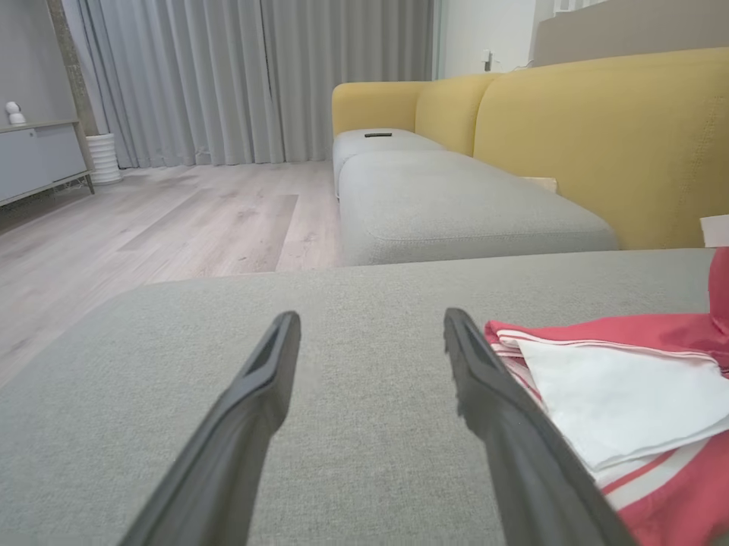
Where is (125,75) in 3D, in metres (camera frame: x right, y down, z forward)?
(-2.171, -1.802, 3.380)

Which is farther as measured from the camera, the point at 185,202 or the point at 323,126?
the point at 323,126

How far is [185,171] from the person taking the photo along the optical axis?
343.8 cm

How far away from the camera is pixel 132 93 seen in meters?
3.444

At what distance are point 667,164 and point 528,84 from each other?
2.265ft

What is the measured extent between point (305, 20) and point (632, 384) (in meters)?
3.905

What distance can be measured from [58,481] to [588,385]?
365mm

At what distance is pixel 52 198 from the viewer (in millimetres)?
2616

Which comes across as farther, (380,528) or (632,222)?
(632,222)

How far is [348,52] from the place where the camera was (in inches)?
135.61

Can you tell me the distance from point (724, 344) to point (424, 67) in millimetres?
3852

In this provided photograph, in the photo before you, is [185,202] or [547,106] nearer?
[547,106]

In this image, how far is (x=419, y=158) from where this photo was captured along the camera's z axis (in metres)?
1.363

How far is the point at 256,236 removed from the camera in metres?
1.760

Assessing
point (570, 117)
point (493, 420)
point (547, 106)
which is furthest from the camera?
point (547, 106)

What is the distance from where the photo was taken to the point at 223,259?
150.9cm

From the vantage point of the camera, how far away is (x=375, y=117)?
2844mm

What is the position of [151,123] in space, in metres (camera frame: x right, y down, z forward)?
(-2.030, -1.432, 3.562)

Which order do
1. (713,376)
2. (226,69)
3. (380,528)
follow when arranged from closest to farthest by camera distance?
(380,528) < (713,376) < (226,69)

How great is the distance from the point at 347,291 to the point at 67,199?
3010 millimetres

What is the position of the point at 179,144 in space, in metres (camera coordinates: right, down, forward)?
(-1.805, -1.259, 3.659)

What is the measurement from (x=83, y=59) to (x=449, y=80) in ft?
10.459

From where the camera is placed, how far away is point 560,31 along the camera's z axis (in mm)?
1524
